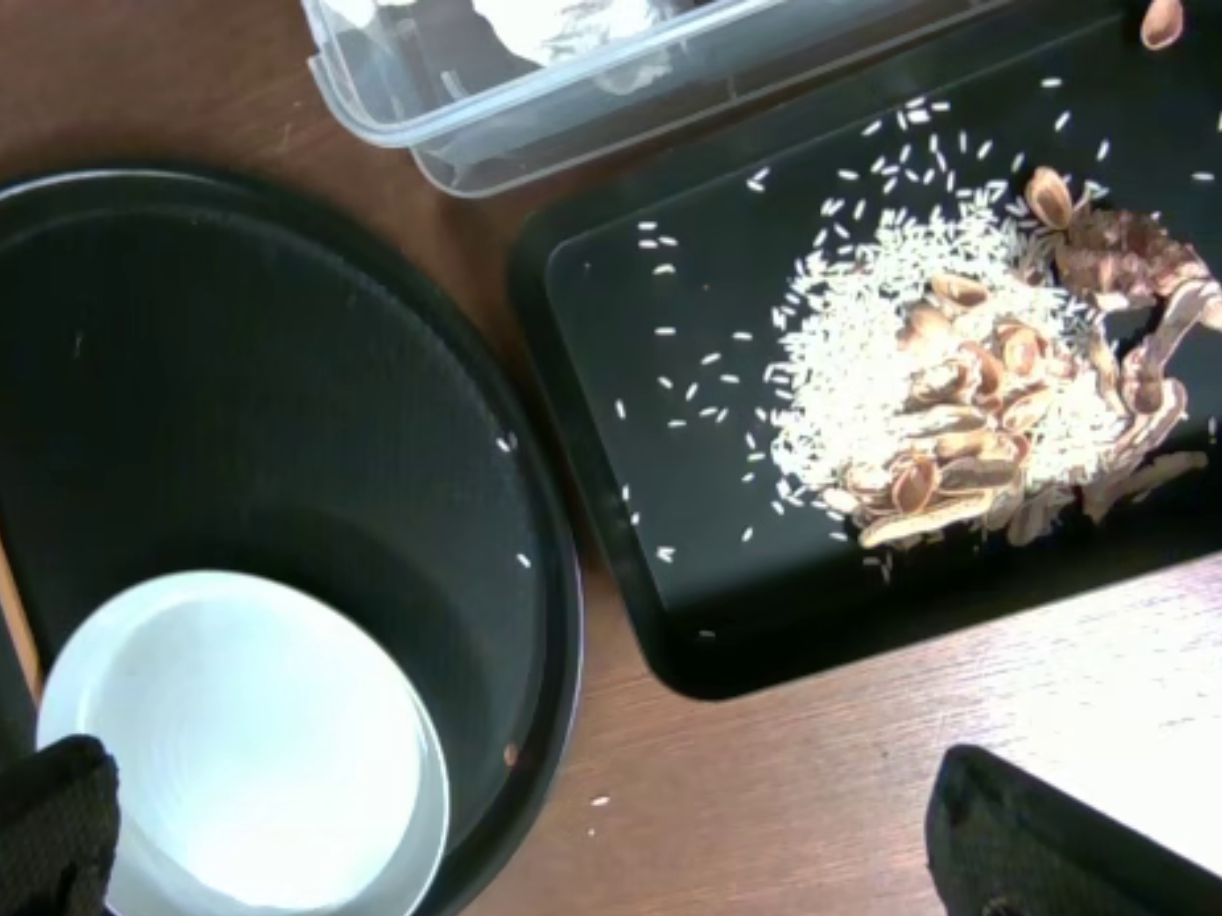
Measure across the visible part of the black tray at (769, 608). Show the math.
Real span ≈ 19.9 cm
Edge pixels: (876, 67), (1038, 603)
Apparent span = sqrt((1038 - 876)^2 + (603 - 67)^2) = 560 px
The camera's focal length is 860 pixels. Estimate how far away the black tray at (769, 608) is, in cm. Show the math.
Depth = focal length * real span / apparent span = 860 * 19.9 / 560 = 30.6 cm
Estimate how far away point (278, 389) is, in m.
0.350
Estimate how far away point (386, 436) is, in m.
0.346
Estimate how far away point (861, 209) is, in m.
0.310
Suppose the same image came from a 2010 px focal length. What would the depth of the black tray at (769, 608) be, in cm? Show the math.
Depth = focal length * real span / apparent span = 2010 * 19.9 / 560 = 71.4 cm
